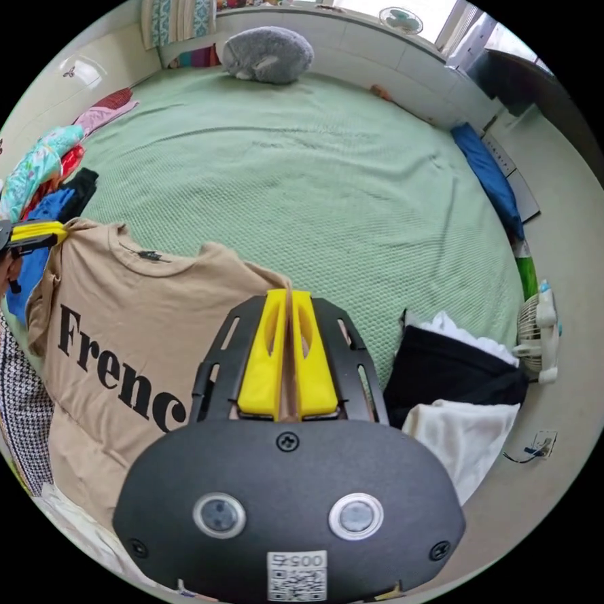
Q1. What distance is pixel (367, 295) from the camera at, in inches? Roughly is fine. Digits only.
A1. 10

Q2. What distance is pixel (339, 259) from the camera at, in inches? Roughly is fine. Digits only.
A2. 11

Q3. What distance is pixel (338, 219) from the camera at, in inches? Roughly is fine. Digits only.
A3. 11

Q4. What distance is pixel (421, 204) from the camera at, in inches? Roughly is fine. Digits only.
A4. 14

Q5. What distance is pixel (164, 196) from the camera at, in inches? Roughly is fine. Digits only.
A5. 10

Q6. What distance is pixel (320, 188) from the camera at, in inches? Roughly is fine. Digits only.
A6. 12

